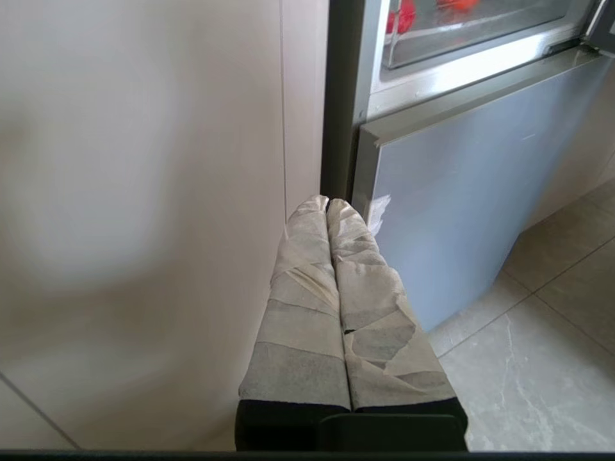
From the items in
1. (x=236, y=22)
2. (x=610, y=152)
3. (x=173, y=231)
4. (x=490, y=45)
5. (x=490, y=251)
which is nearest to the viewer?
(x=236, y=22)

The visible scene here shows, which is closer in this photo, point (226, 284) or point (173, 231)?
point (173, 231)

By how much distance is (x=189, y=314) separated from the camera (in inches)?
27.90

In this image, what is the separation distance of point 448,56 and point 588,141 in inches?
33.70

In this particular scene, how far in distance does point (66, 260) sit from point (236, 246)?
0.791 ft

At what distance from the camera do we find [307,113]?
0.584 metres

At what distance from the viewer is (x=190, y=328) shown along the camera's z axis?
2.410 feet

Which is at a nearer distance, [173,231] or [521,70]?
[173,231]

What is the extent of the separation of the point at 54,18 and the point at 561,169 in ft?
4.458

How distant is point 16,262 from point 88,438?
472mm

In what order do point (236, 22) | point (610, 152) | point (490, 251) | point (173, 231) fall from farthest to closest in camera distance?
point (610, 152) > point (490, 251) > point (173, 231) > point (236, 22)

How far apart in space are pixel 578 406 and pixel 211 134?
1.172 m

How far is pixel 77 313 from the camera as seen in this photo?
1.880 ft

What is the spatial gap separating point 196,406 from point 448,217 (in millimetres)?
669

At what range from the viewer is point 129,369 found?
713 millimetres

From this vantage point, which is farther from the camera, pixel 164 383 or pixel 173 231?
pixel 164 383

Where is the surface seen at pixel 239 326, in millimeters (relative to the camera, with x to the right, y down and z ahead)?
(-136, 183, 813)

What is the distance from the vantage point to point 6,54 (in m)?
0.350

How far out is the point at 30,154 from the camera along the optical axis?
1.350ft

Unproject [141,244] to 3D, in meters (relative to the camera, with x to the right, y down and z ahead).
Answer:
(-0.225, 0.018, 0.560)

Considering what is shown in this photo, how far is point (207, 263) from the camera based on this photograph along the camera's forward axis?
0.656 m

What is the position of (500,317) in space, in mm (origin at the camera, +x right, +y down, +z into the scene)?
(571, 260, 1305)

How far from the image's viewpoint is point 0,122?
0.380 metres
